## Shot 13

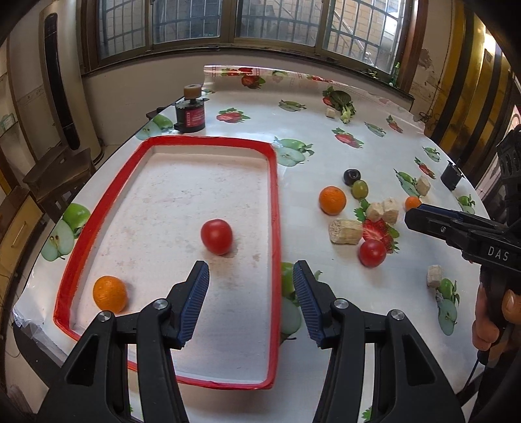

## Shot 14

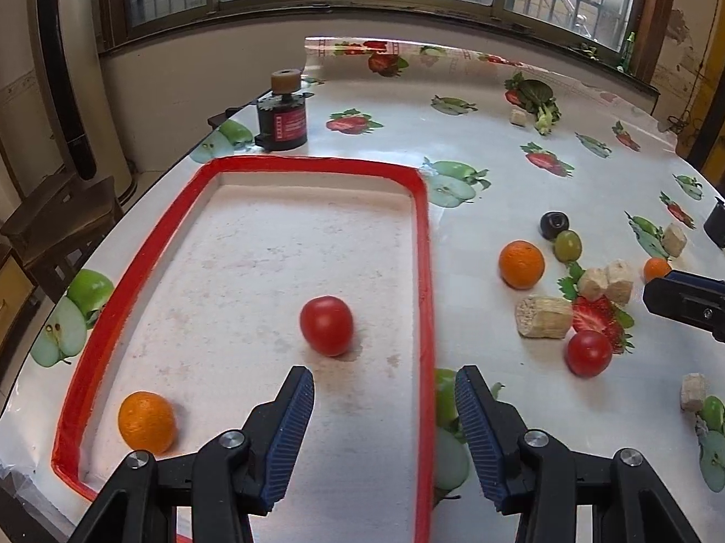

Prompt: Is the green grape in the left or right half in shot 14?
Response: right

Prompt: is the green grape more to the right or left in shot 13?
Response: right

